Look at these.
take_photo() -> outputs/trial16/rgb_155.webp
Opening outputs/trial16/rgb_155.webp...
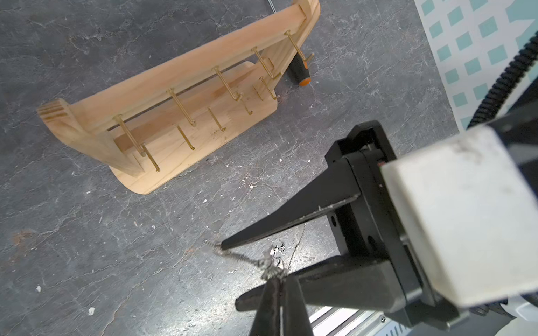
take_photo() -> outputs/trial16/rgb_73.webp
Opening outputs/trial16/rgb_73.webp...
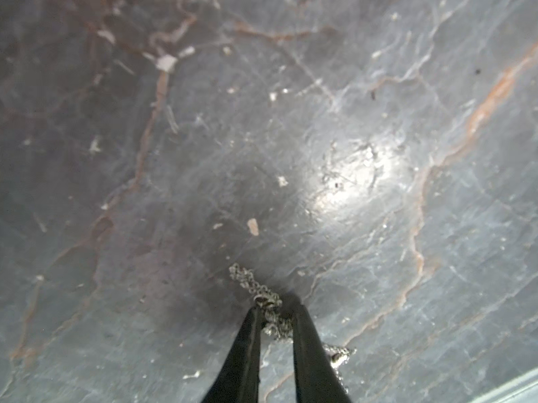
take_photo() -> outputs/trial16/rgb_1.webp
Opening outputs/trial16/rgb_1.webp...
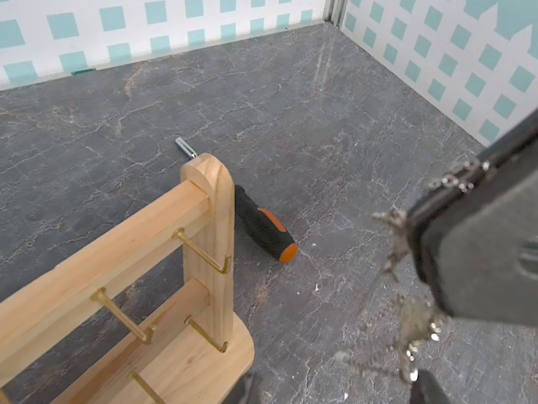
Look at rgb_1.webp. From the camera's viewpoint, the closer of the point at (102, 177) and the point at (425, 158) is the point at (102, 177).
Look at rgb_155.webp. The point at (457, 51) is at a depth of 550 millimeters.
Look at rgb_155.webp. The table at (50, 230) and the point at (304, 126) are 365 millimeters apart.
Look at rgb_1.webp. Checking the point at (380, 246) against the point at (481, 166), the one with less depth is the point at (481, 166).
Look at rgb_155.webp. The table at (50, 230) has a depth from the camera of 288 millimeters.
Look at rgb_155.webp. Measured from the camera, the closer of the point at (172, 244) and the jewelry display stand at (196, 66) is the jewelry display stand at (196, 66).
